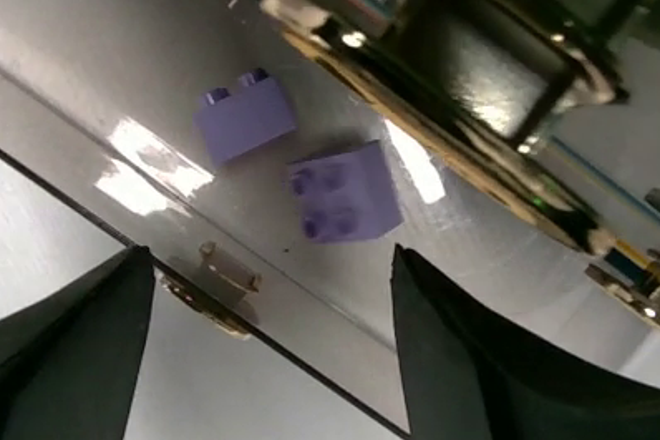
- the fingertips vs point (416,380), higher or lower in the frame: Higher.
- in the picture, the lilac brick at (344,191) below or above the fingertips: Above.
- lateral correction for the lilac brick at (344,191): 2.2 centimetres right.
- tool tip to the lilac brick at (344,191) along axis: 7.0 centimetres.
